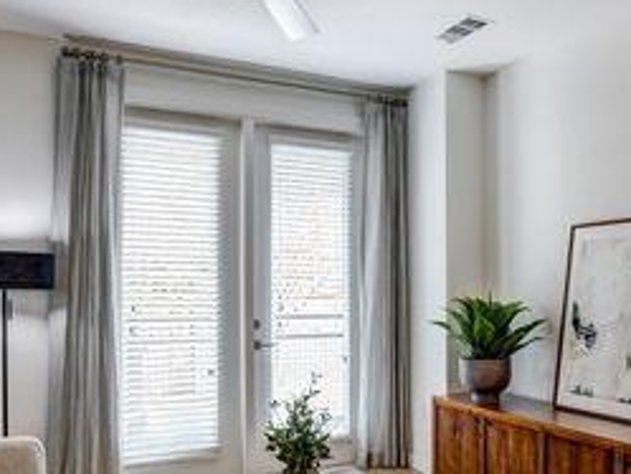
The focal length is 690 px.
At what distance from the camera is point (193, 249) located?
15.4 ft

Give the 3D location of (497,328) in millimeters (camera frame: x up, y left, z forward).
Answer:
(-564, -1132, 4100)

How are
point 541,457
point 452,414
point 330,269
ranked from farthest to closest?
point 330,269 → point 452,414 → point 541,457

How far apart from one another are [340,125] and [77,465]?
2806 millimetres

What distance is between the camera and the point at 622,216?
12.0 ft

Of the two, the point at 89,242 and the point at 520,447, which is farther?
the point at 89,242

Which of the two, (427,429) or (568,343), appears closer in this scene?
(568,343)

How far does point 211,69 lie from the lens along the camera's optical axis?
4753mm

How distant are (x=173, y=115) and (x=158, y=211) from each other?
0.64 meters

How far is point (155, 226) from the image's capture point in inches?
182

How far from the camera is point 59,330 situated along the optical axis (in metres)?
4.28

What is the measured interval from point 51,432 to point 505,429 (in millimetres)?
2639

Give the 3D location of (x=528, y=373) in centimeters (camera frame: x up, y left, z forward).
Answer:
(-90, -141, 434)

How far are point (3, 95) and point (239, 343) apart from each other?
2.01 metres

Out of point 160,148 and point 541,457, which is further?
point 160,148

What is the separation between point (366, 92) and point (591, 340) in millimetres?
2482

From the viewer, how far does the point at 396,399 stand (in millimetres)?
4947

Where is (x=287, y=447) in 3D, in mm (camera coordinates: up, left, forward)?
(-826, 98, 2683)

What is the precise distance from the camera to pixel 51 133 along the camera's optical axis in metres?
4.47

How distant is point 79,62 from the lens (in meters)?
4.45

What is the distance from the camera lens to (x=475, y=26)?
3.97m

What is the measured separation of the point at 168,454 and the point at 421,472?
5.67ft

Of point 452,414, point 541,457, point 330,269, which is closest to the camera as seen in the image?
point 541,457
